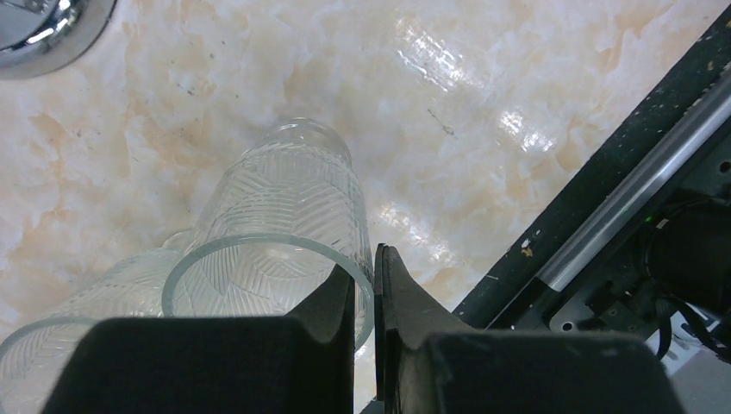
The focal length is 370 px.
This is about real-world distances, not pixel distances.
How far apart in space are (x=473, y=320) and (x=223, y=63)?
24.5cm

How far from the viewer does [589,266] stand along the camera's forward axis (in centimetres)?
25.3

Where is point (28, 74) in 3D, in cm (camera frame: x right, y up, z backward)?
(-19.3, 7.4, -20.7)

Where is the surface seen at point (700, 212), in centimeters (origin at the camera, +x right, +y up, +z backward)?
(19.7, -0.3, -22.0)

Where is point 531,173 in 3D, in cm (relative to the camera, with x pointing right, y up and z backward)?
(10.3, 2.1, -23.9)

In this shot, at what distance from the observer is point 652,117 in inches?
9.83

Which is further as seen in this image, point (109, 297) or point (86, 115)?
point (86, 115)

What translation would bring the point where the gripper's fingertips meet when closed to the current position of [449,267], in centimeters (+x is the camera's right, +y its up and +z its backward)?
(5.3, -2.2, -10.6)

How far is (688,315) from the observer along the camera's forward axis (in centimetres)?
22.4

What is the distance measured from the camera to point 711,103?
0.771 feet

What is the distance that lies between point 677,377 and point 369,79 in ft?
0.69

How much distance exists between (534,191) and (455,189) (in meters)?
0.05

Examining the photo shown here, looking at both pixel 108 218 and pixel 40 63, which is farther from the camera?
pixel 108 218

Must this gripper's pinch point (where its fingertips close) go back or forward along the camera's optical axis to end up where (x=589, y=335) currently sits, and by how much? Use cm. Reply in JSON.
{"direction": "back", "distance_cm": 11.6}

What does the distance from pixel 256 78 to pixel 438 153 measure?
0.387ft

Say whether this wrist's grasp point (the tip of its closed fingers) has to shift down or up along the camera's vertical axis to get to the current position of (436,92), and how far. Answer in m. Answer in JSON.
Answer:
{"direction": "up", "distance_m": 0.088}

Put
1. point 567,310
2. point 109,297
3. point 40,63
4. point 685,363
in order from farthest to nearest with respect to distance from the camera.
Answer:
1. point 685,363
2. point 567,310
3. point 40,63
4. point 109,297

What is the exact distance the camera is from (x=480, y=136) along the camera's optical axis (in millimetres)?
232

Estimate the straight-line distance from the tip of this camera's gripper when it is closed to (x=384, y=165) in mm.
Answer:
96

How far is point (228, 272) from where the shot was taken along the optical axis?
145mm

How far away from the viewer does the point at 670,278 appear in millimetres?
223

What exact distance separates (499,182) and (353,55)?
0.12 metres

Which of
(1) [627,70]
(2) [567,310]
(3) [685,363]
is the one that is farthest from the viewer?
(3) [685,363]

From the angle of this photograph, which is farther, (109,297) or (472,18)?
(472,18)

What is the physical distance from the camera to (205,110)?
221mm

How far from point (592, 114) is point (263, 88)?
203 mm

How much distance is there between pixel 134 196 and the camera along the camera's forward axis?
23.3cm
